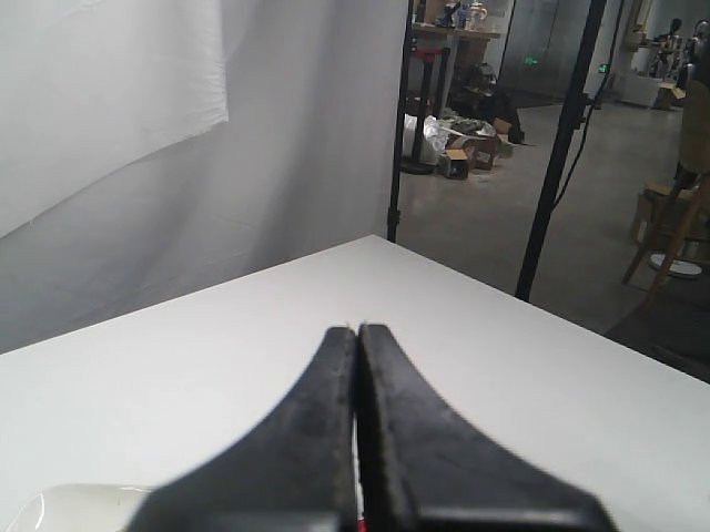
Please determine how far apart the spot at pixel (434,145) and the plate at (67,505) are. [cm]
346.7 centimeters
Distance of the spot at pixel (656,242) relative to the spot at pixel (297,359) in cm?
262.8 centimeters
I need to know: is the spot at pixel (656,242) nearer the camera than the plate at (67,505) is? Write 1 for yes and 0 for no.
0
